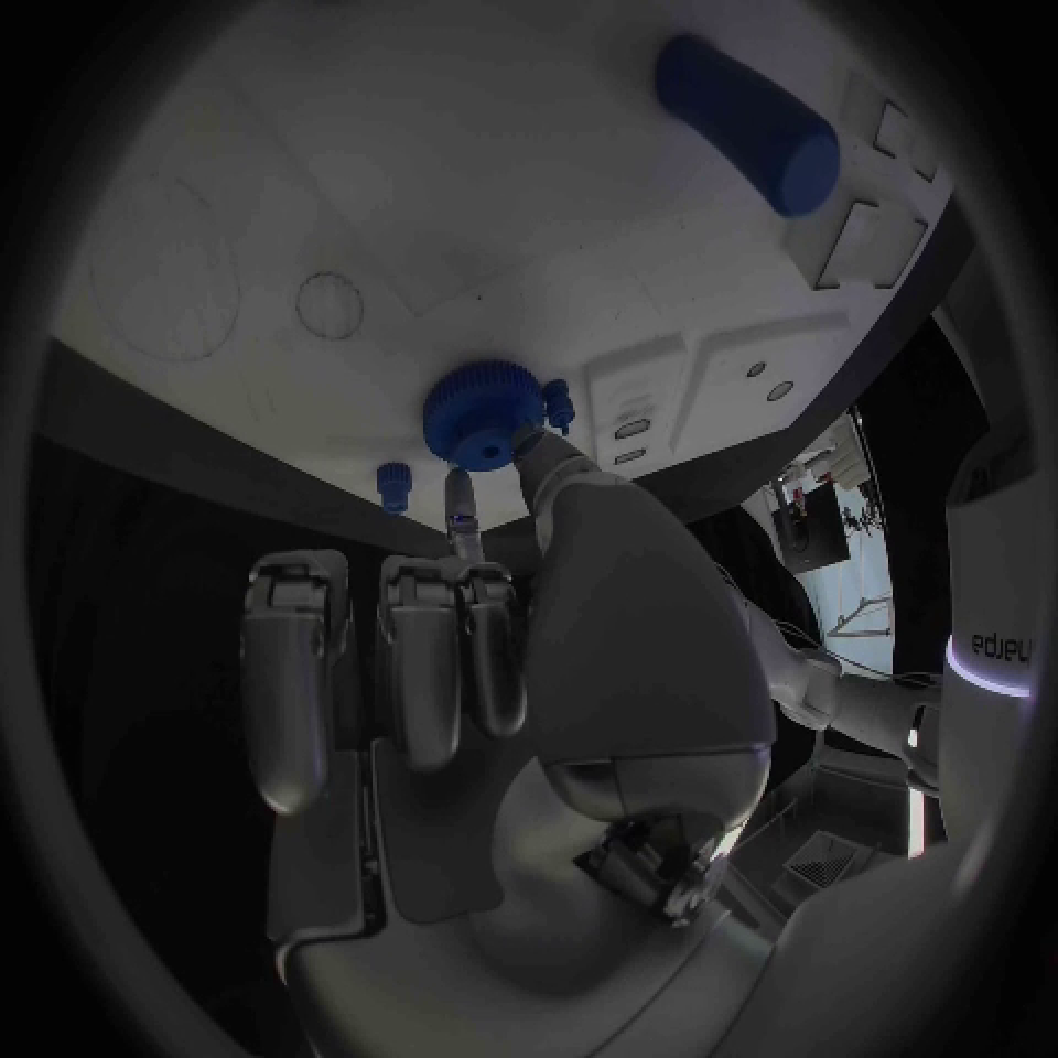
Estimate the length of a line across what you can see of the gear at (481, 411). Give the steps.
Actual size ≈ 5.2 cm
Edge pixels: (442, 459), (519, 366)
Size in the image = sqrt((519 - 442)^2 + (459 - 366)^2) = 121 px
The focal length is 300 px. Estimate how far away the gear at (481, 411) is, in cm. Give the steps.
Distance = focal length * actual size / size in the image = 300 * 5.2 / 121 = 12.9 cm
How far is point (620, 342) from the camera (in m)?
0.122
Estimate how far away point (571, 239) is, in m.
0.065
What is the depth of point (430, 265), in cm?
6.5
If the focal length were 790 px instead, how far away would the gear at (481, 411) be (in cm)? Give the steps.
Distance = focal length * actual size / size in the image = 790 * 5.2 / 121 = 34.0 cm
